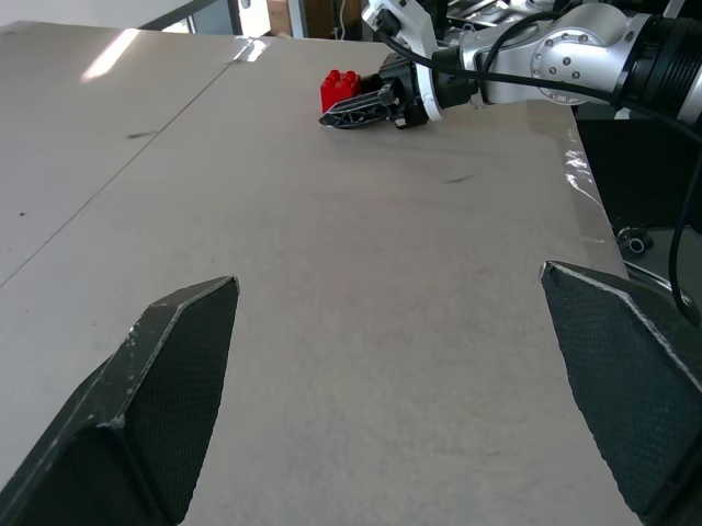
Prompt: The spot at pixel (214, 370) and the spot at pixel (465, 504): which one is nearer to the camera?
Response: the spot at pixel (214, 370)

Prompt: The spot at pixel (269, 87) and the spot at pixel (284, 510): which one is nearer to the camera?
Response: the spot at pixel (284, 510)

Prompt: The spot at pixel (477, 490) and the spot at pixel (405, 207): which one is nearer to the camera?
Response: the spot at pixel (477, 490)

